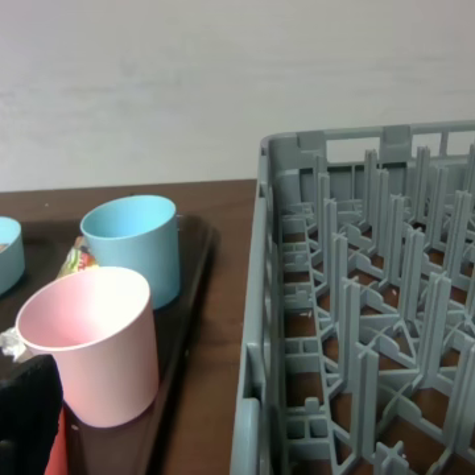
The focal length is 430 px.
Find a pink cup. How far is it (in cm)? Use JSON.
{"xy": [83, 322], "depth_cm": 29.1}
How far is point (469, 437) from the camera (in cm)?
23.7
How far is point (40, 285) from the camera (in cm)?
42.1
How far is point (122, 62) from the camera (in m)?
0.55
